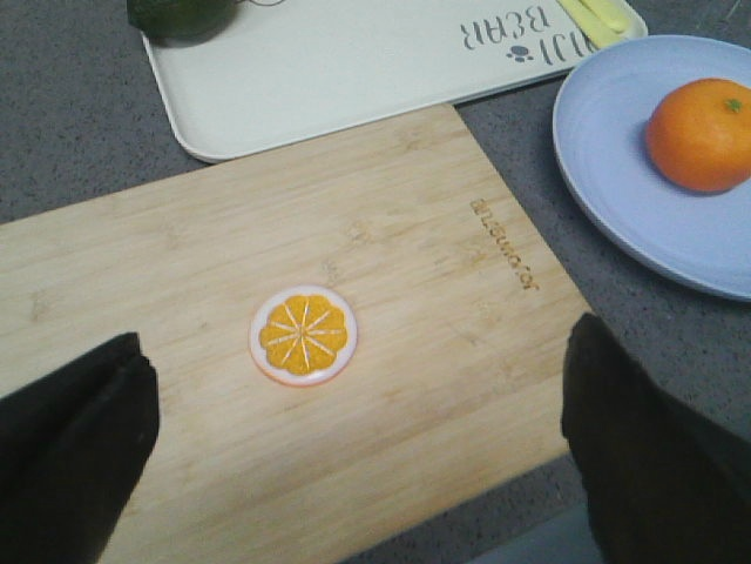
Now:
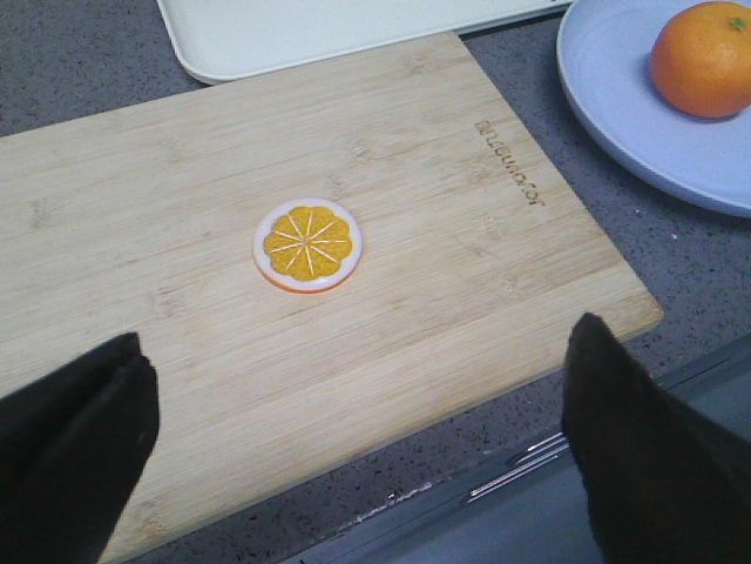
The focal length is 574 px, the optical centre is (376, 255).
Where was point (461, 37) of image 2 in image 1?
[457, 106]
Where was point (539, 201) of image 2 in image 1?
[533, 285]
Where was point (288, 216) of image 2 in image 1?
[284, 306]
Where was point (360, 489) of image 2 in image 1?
out of view
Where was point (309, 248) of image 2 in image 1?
[304, 339]
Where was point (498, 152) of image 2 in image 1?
[493, 232]
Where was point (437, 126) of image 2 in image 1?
[432, 204]
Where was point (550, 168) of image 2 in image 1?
[544, 249]
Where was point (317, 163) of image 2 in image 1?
[313, 246]
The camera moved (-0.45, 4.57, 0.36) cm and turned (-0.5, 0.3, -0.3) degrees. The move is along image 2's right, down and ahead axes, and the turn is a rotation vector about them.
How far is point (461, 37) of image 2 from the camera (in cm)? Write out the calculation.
In image 1: (457, 106)
Lens distortion: small
With the camera's turn undone = (457, 106) rotated by (0.5, -0.3, 0.3) degrees = (455, 101)
Parallax in y = 101 - 37 = 64 px
Pixels from centre = 101 - 255 = -154 px
Depth = (focal length * move down - pixels from centre * move ahead) / parallax = (574 * 4.57 - (-154) * 0.36) / 64 = (2623.18 - (-55.44)) / 64 = 2678.62 / 64 = 41.9 cm
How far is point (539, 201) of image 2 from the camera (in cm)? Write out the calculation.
In image 1: (533, 285)
Lens distortion: small
With the camera's turn undone = (533, 285) rotated by (0.5, -0.3, 0.3) degrees = (530, 281)
Parallax in y = 281 - 201 = 80 px
Pixels from centre = 281 - 255 = 26 px
Depth = (focal length * move down - pixels from centre * move ahead) / parallax = (574 * 4.57 - 26 * 0.36) / 80 = (2623.18 - 9.36) / 80 = 2613.82 / 80 = 32.7 cm
